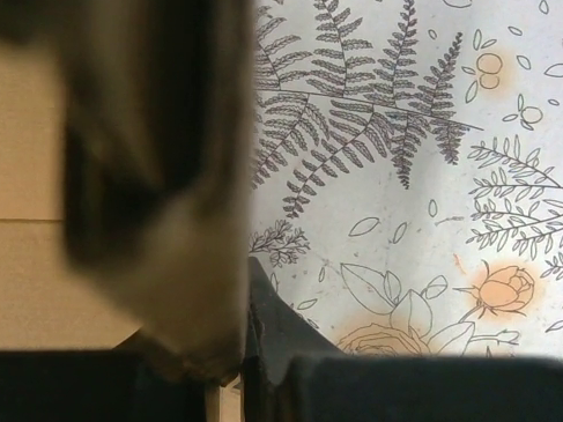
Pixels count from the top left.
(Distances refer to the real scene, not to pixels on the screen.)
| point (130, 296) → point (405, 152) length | 12.5 centimetres |
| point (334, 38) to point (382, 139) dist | 4.4 centimetres |
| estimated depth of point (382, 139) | 19.6 centimetres |
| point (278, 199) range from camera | 19.9 centimetres |
